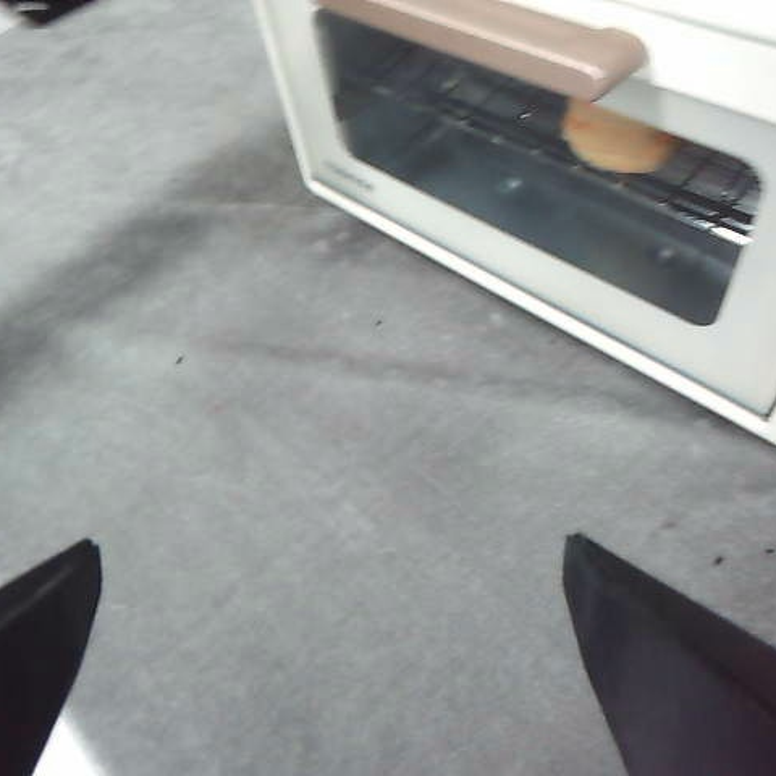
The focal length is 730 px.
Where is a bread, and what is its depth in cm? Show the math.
Pixel: (611, 141)
Edge pixels: (563, 123), (665, 162)
Size in the image = √((665 − 563)² + (162 − 123)²) = 109 px
Real size ≈ 4.9 cm
Distance from the camera = focal length × real size / size in the image = 730 × 4.9 / 109 = 32.8 cm
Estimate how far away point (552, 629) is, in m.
0.319
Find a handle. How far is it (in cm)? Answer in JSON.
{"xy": [574, 60], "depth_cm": 23.3}
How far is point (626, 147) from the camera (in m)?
0.322
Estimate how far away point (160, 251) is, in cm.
51.0
